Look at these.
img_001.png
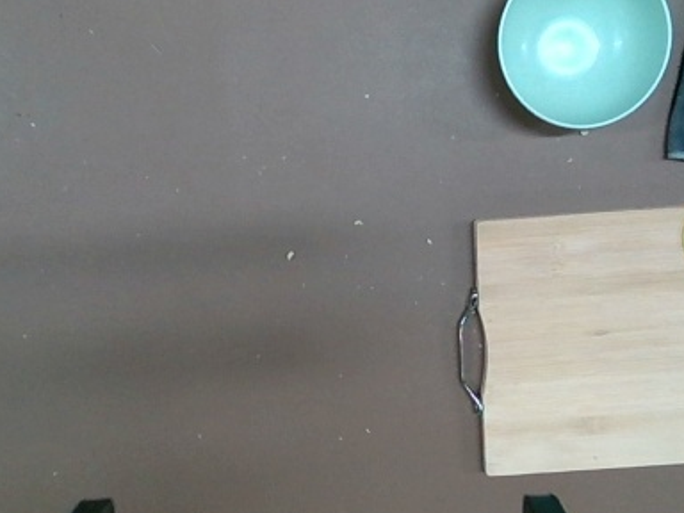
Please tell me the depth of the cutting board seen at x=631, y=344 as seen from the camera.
24 in.
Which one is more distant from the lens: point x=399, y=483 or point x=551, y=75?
Point x=399, y=483.
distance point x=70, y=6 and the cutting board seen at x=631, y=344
22 in.
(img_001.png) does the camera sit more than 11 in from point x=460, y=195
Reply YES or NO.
YES.
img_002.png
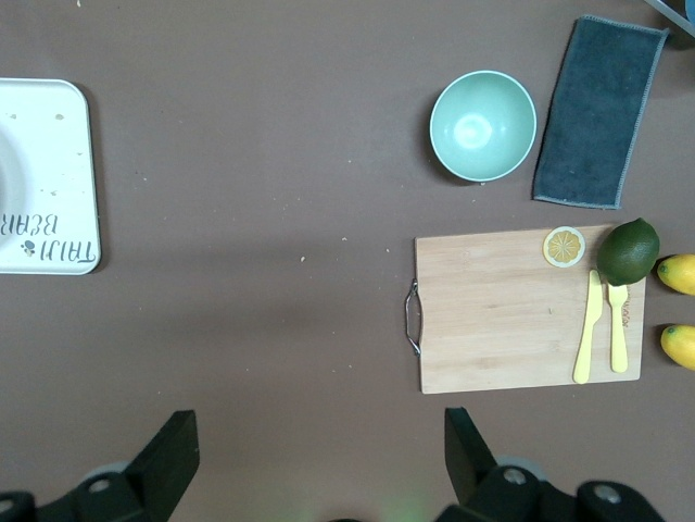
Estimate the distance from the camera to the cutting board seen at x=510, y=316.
24 in.
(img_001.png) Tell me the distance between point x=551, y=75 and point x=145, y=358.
17 in.
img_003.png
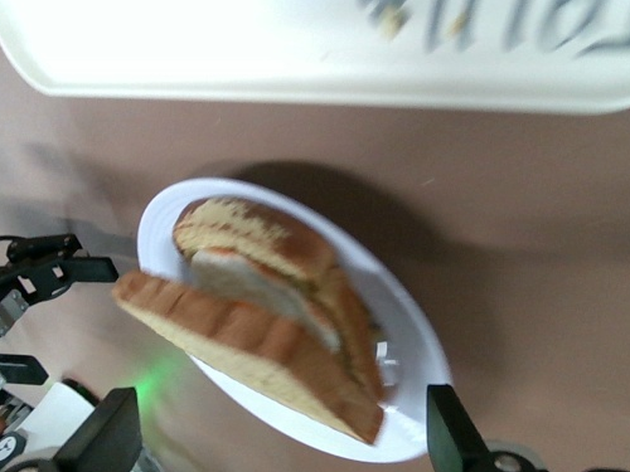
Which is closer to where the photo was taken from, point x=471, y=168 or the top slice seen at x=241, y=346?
Point x=471, y=168.
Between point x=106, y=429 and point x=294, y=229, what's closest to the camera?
Point x=106, y=429.
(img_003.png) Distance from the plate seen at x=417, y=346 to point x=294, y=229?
3 in.
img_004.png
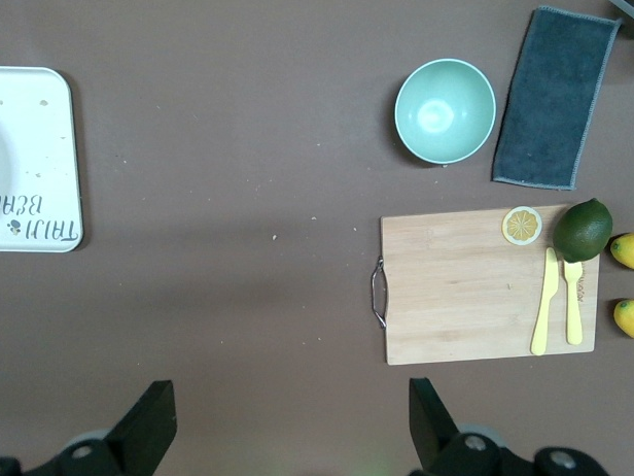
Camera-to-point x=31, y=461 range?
27 in.
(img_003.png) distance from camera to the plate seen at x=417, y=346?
10 in.
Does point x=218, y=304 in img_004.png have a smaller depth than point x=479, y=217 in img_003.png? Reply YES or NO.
NO.
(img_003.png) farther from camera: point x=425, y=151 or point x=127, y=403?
Point x=425, y=151.
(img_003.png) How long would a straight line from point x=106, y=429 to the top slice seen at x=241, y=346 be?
4 in.
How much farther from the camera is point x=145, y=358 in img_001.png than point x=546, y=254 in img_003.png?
17 in.
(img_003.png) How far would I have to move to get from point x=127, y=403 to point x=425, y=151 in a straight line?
6 in.
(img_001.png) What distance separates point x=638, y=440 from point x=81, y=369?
20 in.
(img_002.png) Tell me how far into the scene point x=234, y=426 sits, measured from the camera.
26 in.
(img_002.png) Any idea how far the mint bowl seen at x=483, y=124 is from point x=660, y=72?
10 in.
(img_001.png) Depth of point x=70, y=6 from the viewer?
23 in.
